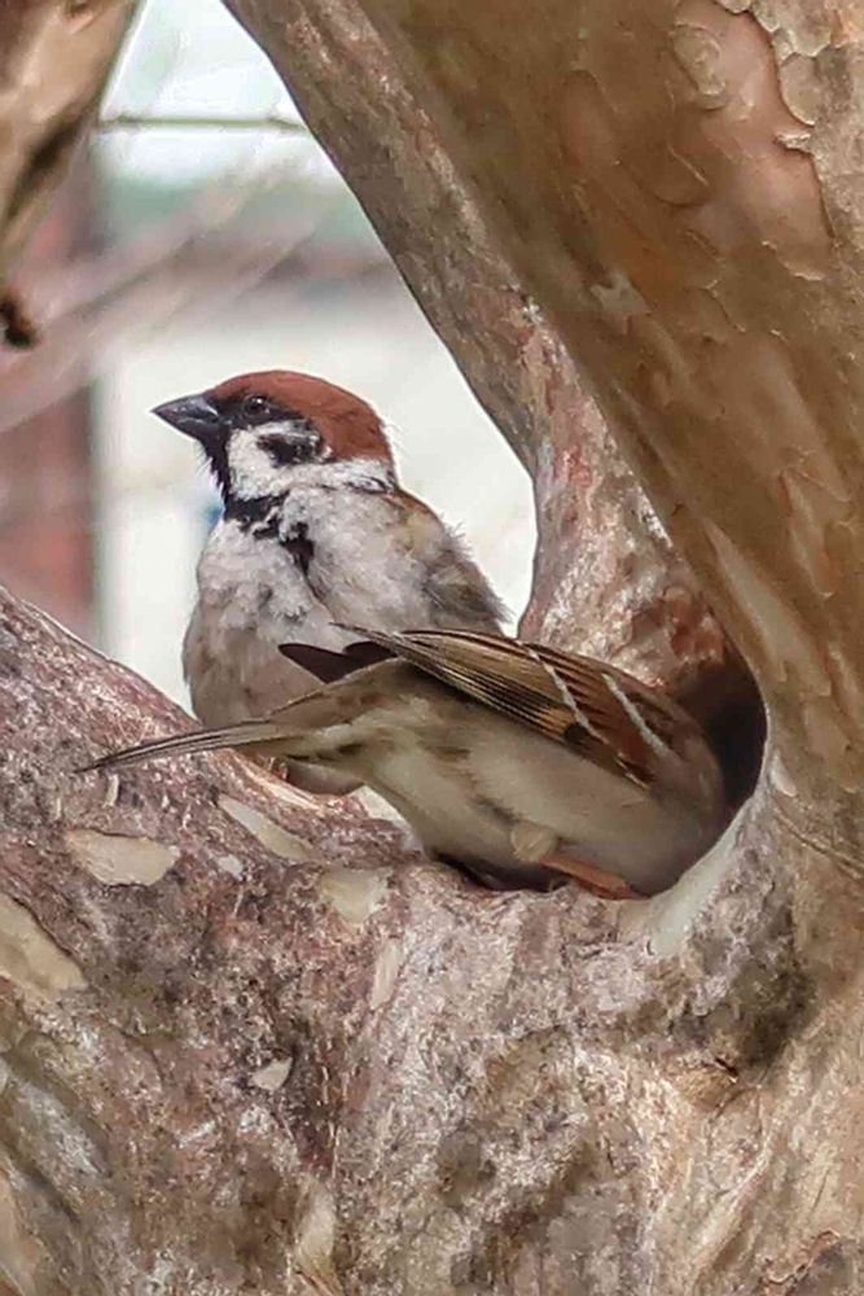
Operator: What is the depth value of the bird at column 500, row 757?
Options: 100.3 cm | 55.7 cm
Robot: 55.7 cm
